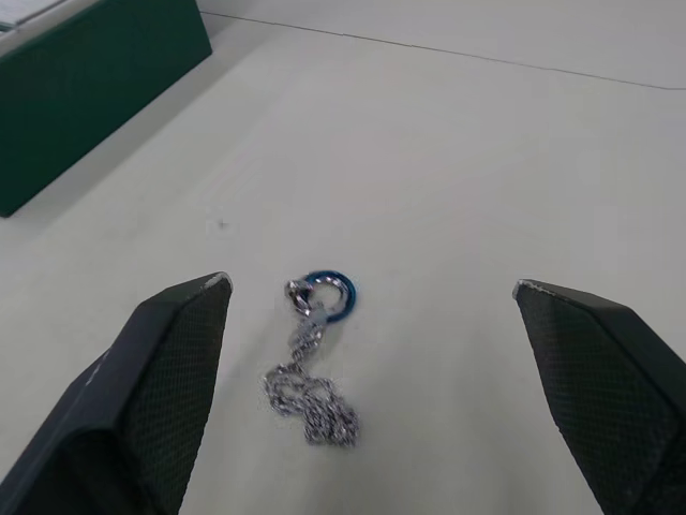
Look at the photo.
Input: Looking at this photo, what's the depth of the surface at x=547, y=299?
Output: around 88 mm
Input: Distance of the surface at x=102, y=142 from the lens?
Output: around 234 mm
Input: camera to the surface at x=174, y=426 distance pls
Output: around 68 mm
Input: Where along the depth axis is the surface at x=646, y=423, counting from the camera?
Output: around 60 mm
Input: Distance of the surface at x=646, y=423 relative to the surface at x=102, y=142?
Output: around 264 mm
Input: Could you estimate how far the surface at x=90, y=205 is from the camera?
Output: around 203 mm
